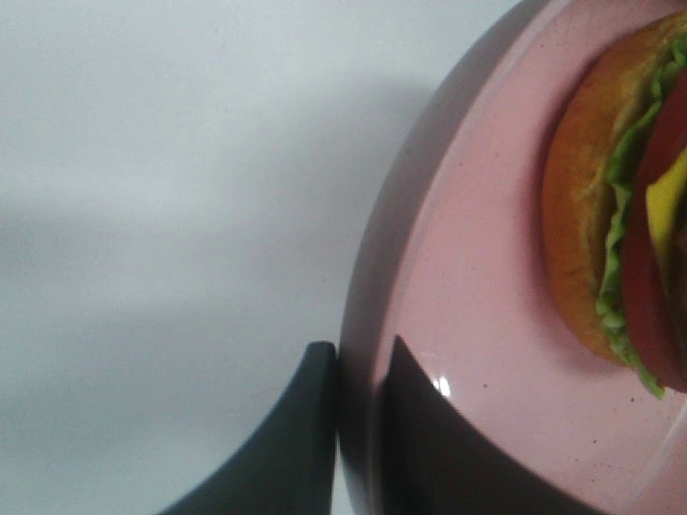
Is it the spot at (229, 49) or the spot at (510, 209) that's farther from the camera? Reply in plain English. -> Looks like the spot at (229, 49).
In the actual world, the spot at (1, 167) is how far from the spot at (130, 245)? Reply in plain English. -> It's about 5.0 centimeters.
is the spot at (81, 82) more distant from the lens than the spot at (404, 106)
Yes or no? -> no
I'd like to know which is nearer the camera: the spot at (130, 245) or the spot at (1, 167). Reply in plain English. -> The spot at (1, 167) is nearer the lens.
